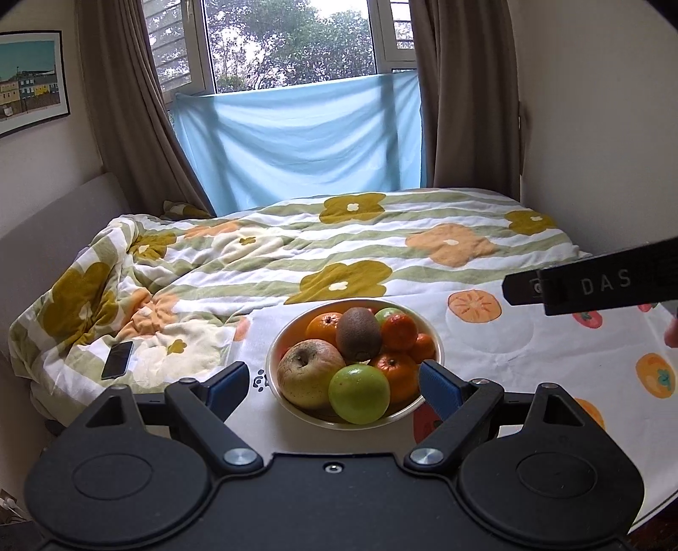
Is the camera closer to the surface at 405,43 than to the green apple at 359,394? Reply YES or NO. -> NO.
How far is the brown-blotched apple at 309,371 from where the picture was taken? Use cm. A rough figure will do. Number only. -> 29
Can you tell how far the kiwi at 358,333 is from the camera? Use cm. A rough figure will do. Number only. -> 32
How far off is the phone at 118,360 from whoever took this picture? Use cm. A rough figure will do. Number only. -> 68
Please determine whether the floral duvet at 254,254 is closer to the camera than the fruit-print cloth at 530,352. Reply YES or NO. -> NO.
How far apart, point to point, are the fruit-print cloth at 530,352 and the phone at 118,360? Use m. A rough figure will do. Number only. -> 0.89
